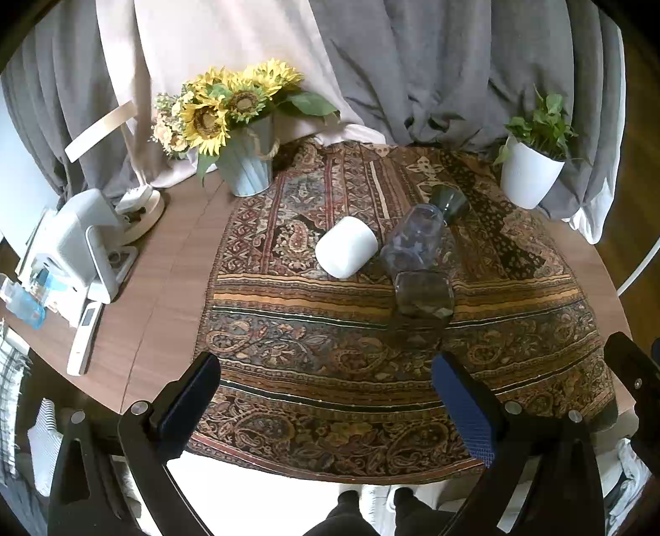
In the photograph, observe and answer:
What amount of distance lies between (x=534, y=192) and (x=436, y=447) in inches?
20.75

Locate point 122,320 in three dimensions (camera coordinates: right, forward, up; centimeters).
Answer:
(-36.3, 33.6, -8.7)

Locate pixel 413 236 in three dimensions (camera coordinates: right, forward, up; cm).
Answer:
(11.0, 32.4, 4.2)

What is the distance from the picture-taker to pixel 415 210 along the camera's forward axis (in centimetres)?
35.7

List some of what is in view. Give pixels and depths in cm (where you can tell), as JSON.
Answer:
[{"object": "white pot", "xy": [528, 172], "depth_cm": 38.3}, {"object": "smoky grey glass", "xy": [423, 296]}, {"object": "dark green cup", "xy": [451, 200], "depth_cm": 38.7}, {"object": "patterned cloth", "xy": [329, 356], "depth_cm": 29.1}, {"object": "white cup", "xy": [347, 246], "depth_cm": 32.8}, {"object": "clear bluish glass", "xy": [415, 239]}]

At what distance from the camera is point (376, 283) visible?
0.353 meters

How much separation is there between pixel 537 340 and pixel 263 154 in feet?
1.819

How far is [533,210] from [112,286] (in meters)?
0.895

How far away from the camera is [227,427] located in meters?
0.238

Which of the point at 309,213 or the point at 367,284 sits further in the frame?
the point at 309,213

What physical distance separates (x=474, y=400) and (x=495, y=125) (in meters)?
0.658

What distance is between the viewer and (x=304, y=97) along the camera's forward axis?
42.0 centimetres

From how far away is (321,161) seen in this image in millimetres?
580

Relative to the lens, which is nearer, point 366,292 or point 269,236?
point 366,292

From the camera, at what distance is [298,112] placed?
1.593 ft

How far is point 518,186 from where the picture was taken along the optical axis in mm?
428

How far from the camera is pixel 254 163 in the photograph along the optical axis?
0.449 metres

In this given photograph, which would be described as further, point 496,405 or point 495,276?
point 495,276
